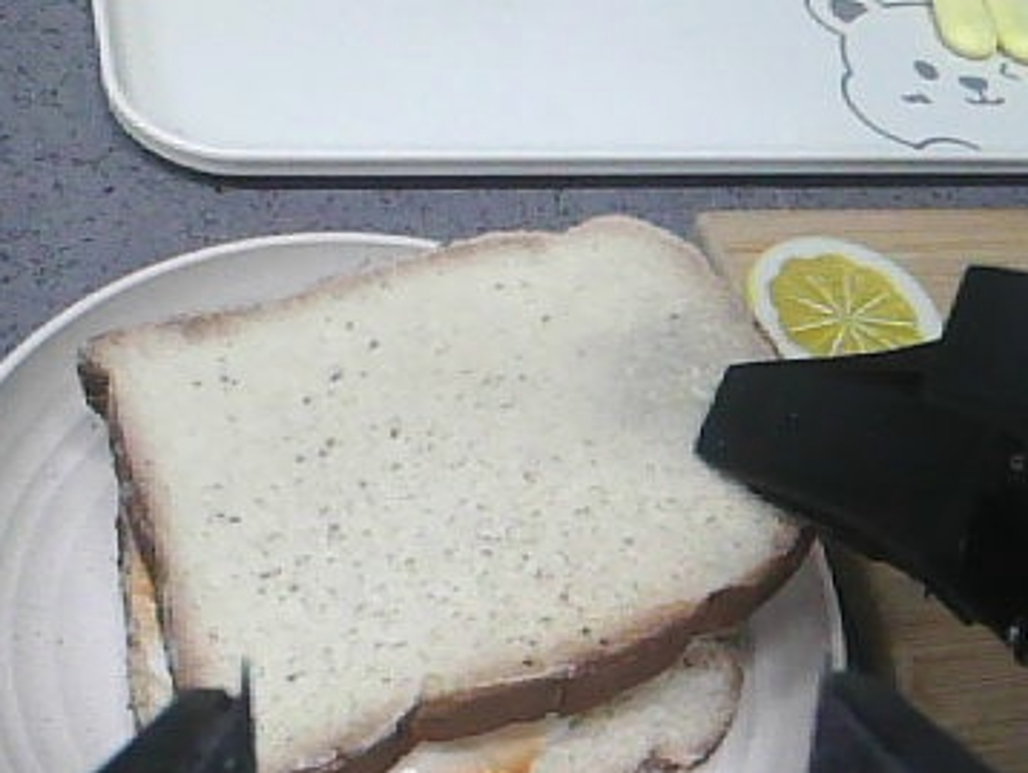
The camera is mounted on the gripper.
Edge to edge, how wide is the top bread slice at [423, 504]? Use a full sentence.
Edge to edge, the top bread slice at [423, 504] spans 11.2 centimeters.
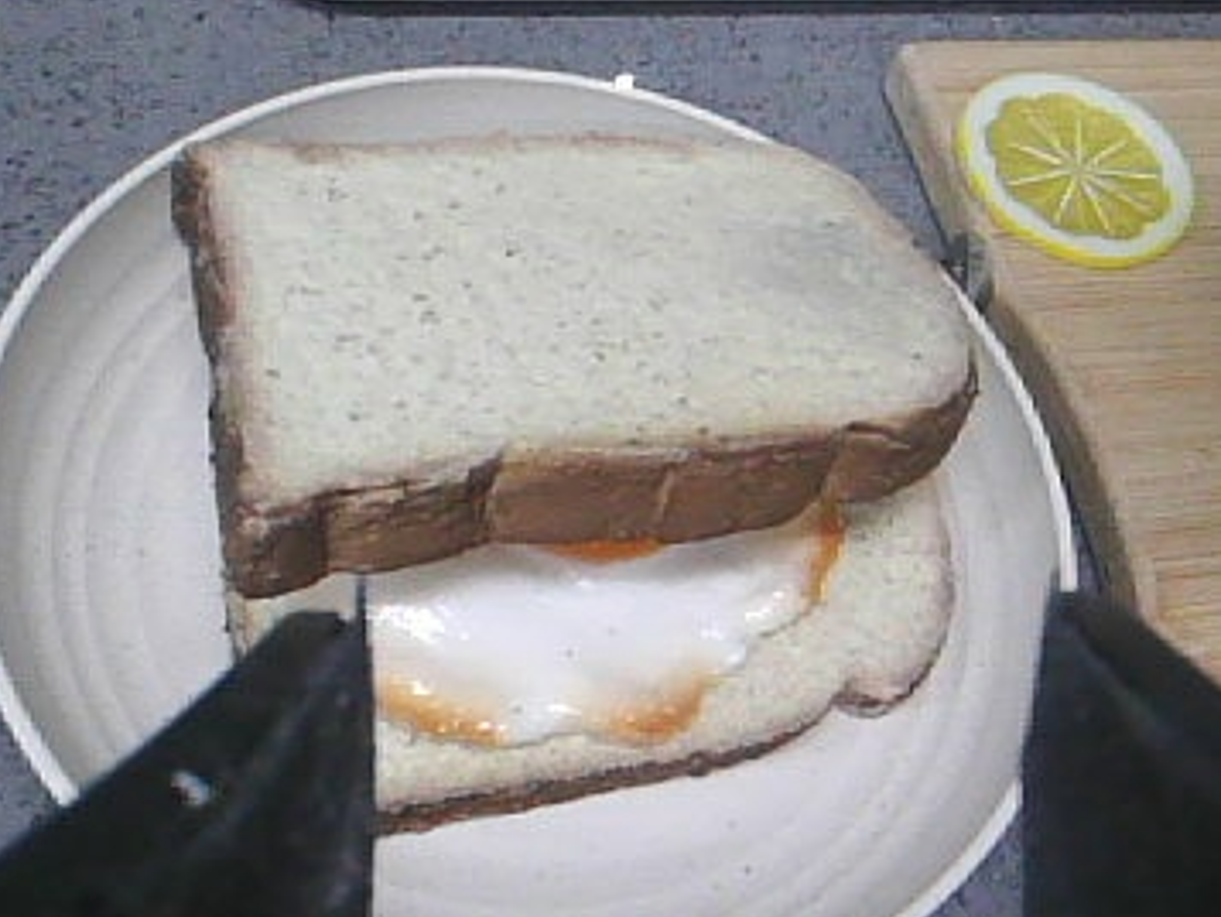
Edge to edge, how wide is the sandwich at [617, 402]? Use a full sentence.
Edge to edge, the sandwich at [617, 402] spans 13.2 centimeters.
